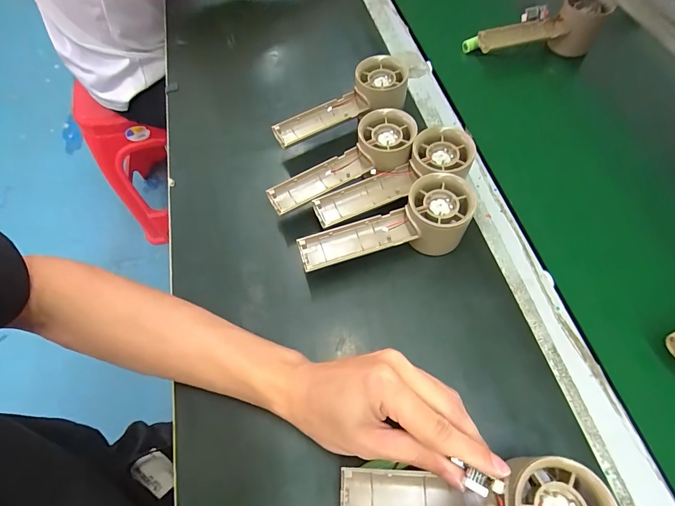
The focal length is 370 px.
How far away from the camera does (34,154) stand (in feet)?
5.373

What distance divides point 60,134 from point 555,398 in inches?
77.44

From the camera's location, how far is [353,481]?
24.5 centimetres

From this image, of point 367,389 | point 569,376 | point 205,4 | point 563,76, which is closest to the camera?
point 367,389

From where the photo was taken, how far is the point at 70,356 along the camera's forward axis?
0.417 meters

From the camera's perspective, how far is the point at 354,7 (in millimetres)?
707

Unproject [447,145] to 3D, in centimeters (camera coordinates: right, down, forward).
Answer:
(10.5, -10.3, 35.3)

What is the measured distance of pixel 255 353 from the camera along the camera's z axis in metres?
0.277

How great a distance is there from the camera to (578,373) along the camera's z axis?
0.296 m

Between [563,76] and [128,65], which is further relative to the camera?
[128,65]

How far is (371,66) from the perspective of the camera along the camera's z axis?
41.0 cm

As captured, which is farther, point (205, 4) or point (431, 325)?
point (205, 4)

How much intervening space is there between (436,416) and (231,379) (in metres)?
0.143

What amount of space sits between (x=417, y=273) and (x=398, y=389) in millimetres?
145

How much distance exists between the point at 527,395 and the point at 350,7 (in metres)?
0.728

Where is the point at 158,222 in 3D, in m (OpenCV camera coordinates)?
(-0.584, -0.101, 1.203)

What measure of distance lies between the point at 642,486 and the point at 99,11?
947 millimetres

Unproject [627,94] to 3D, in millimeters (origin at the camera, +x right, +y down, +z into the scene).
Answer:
(407, -223, 518)

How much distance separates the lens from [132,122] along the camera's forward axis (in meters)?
0.903

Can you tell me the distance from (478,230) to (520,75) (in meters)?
0.285

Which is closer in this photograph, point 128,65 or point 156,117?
point 128,65

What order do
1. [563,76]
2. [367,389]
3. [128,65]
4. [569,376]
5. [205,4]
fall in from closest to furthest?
[367,389], [569,376], [563,76], [205,4], [128,65]

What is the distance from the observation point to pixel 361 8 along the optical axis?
0.707 metres
